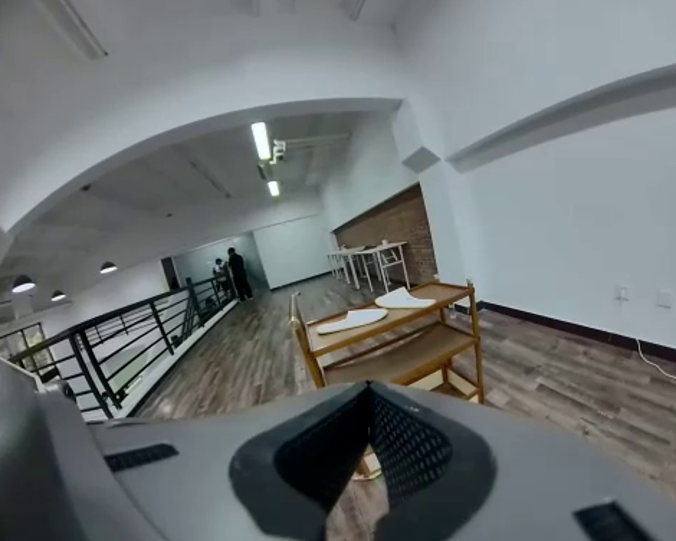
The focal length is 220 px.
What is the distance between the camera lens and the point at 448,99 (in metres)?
1.38

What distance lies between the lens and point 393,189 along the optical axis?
275.2cm

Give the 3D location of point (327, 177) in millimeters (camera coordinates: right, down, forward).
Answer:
(-328, -2491, 5656)

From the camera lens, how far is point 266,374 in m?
1.91

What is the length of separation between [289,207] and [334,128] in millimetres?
2816

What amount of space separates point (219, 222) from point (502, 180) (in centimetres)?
618.8

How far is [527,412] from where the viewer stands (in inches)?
27.20

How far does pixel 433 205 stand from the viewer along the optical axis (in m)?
1.96

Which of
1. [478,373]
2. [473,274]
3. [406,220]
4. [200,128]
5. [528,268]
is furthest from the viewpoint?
[406,220]

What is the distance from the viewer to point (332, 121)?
338.9 centimetres

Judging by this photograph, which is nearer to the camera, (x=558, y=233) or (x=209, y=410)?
(x=558, y=233)

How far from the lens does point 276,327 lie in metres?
3.29

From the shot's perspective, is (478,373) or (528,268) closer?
(478,373)

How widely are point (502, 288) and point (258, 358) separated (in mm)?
2584

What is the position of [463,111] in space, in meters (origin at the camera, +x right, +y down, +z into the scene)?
(0.920, -1.242, 1.288)

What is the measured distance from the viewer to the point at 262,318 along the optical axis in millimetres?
4025

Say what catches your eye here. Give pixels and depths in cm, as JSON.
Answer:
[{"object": "slippers", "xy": [353, 320], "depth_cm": 78.1}]

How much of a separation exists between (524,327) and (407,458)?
1.92m
